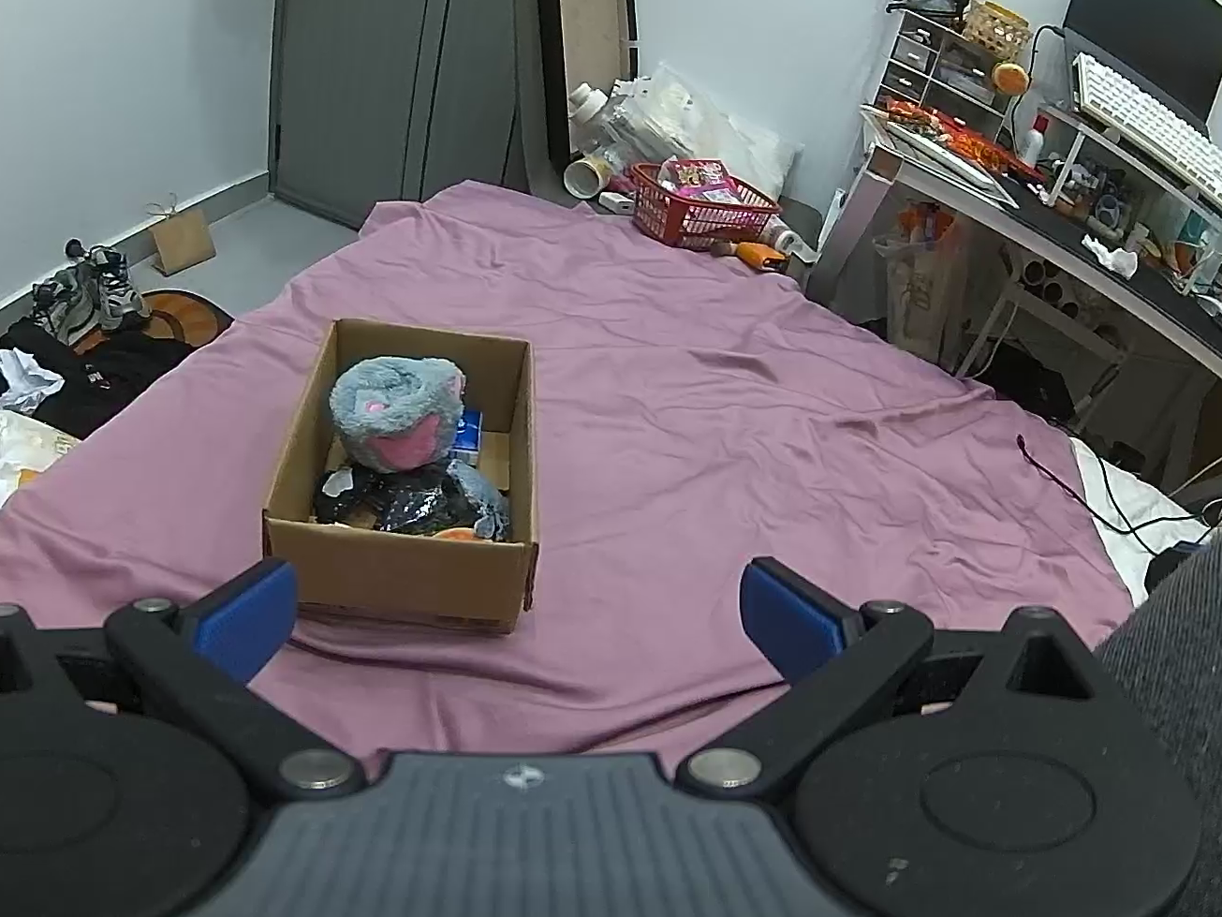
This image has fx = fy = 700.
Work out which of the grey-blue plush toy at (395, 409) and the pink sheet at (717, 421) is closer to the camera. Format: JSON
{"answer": "grey-blue plush toy"}
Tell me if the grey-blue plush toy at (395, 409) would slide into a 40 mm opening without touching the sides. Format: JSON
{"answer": false}
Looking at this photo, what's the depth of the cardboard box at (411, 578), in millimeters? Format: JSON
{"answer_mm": 390}
